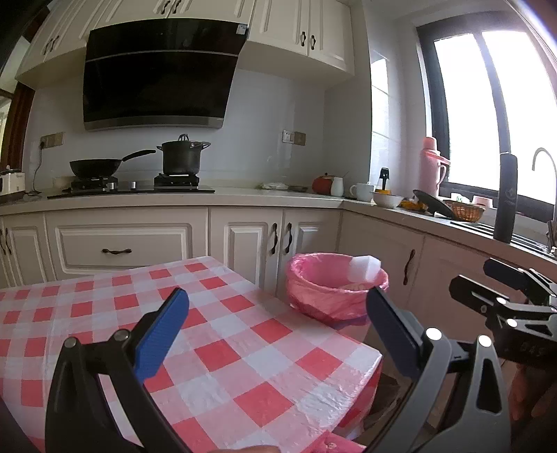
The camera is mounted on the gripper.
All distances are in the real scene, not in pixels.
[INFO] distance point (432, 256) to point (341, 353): 46.1 cm
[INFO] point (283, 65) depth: 106.0 cm
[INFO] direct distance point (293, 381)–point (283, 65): 148.0 cm
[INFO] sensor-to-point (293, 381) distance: 24.6 cm
